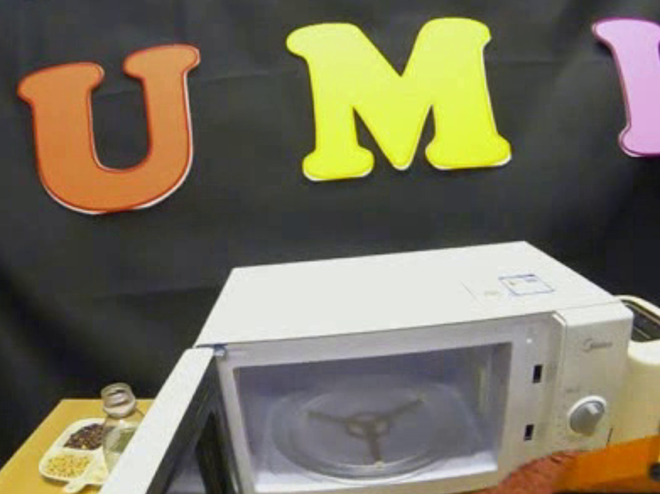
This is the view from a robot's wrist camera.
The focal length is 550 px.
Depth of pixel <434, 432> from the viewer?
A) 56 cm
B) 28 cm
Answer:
A
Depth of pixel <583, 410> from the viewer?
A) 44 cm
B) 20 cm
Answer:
A
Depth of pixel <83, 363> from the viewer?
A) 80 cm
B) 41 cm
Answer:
A
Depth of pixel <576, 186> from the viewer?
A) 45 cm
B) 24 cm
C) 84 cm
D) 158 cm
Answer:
C
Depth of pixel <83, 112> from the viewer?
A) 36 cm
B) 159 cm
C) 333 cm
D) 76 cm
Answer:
D
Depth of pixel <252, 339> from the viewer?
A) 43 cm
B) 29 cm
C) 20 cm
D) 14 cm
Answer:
A
